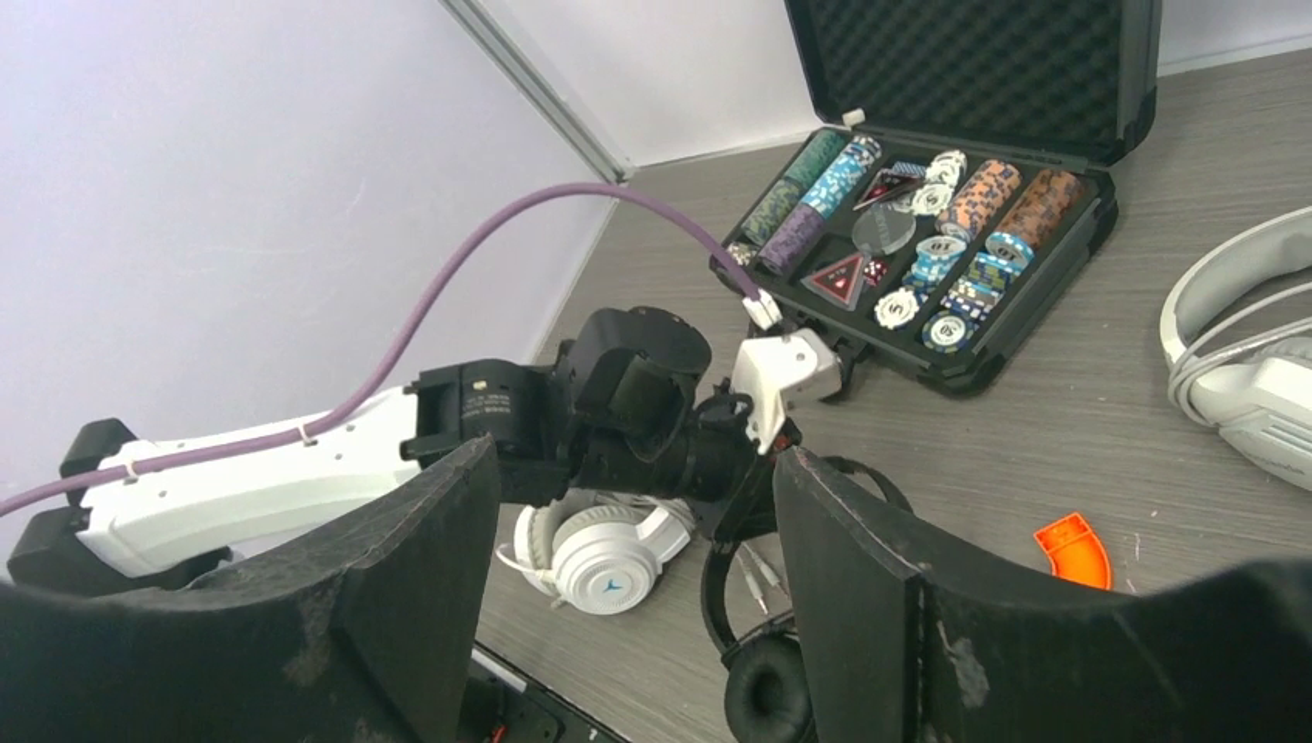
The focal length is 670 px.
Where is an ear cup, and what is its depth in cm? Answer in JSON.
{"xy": [604, 514], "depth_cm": 60.4}
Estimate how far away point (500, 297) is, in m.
1.01
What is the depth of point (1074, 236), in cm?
51.3
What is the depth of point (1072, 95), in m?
0.52
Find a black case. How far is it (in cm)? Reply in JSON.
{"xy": [1014, 81], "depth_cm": 55.5}
